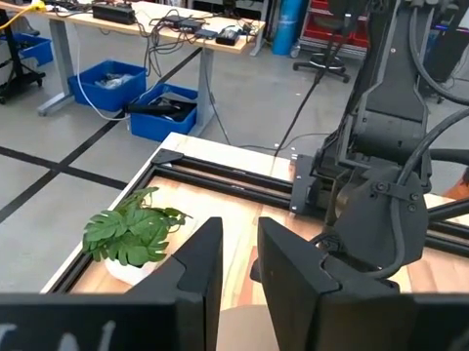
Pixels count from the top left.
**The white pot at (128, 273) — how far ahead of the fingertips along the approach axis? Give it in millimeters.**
About 296 millimeters.

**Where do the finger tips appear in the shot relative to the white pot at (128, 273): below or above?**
Above.

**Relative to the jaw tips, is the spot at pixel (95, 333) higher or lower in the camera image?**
Lower.

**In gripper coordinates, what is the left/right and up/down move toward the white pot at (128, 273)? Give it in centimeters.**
Left: 13.6 centimeters, down: 23.8 centimeters.

